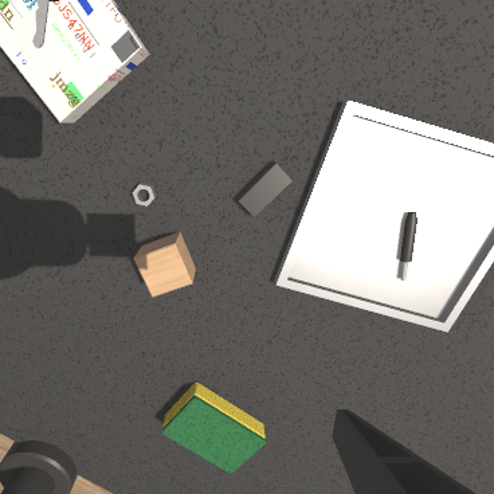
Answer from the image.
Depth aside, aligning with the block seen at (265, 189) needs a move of 6.9cm right and 4.1cm up.
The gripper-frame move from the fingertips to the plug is 18.7cm right, 0.1cm up and 20.9cm forward.
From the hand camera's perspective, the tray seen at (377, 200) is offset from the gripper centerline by 3.3cm up.
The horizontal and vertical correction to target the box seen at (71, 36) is 6.8cm left and 14.1cm up.
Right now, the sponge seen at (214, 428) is 29.6cm from the gripper tips.
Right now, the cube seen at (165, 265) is 20.3cm from the gripper tips.
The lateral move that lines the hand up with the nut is 3.3cm left.
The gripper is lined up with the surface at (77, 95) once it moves 6.9cm left and 10.7cm up.
